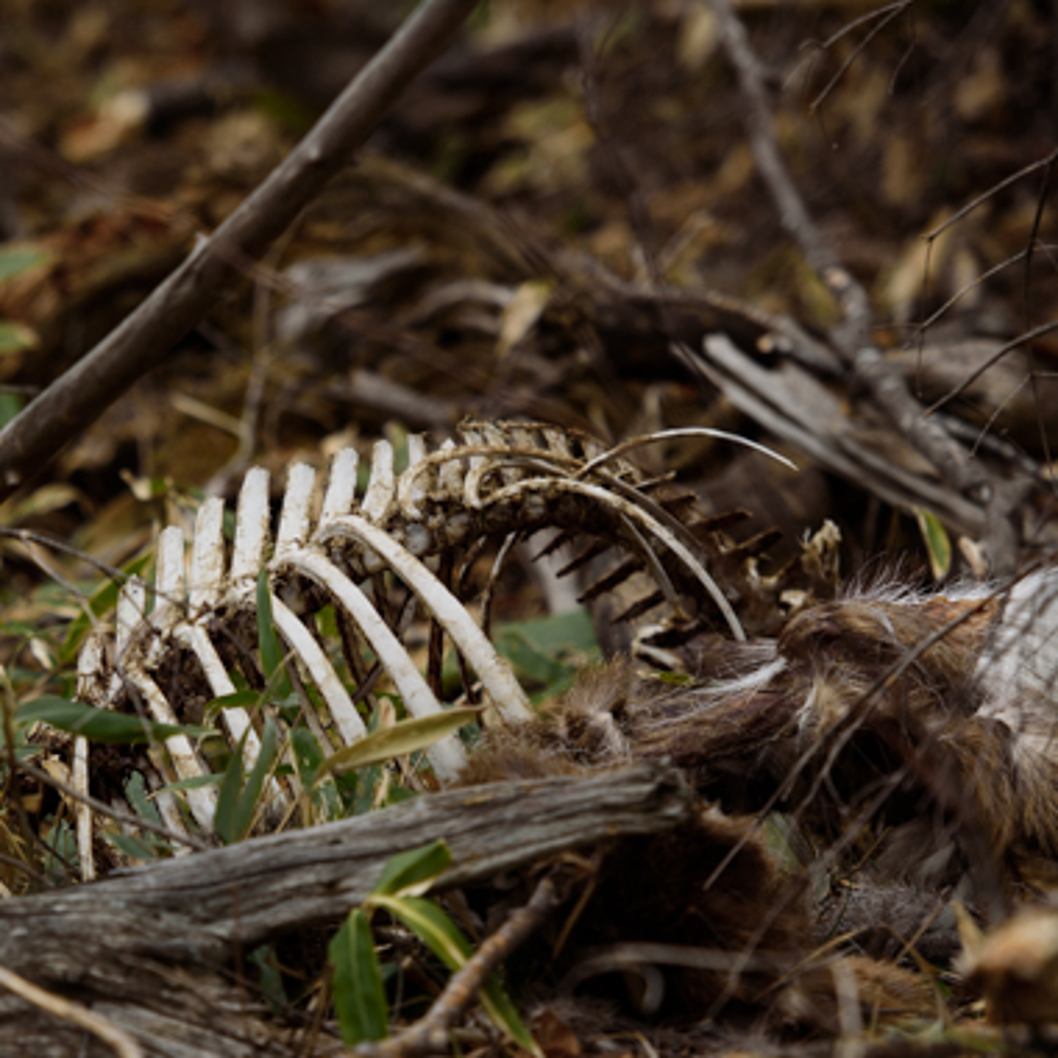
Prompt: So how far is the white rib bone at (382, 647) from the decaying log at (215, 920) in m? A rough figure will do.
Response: About 0.4 m.

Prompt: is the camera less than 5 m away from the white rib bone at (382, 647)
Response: Yep.

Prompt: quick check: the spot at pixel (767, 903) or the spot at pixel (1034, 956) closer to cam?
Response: The spot at pixel (1034, 956).

